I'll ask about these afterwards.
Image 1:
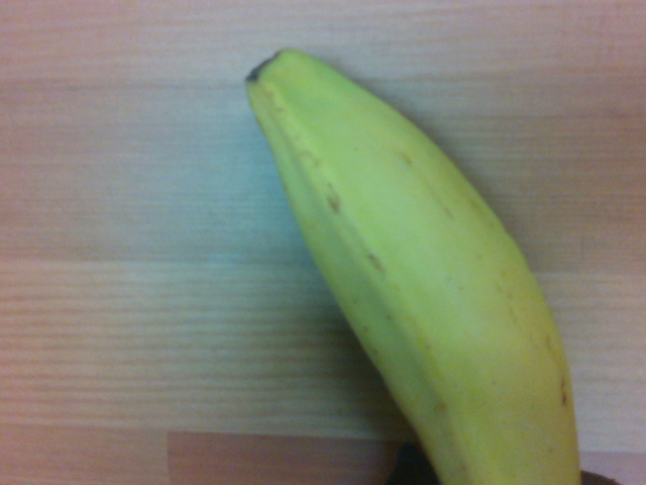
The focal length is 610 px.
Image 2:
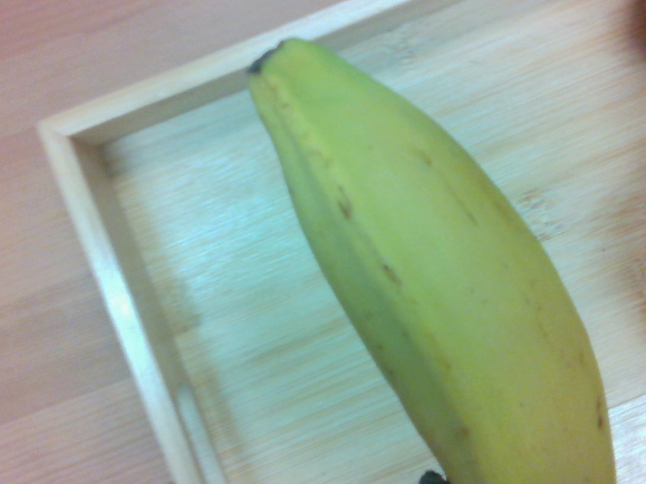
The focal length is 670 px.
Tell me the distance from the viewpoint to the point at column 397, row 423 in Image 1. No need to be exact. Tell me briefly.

I'd estimate 158 millimetres.

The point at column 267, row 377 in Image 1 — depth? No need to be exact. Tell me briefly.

About 159 millimetres.

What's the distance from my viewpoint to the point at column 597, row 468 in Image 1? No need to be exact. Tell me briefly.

The point at column 597, row 468 in Image 1 sits about 153 millimetres away.

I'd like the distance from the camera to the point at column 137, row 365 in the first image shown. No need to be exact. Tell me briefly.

160 millimetres from the camera.

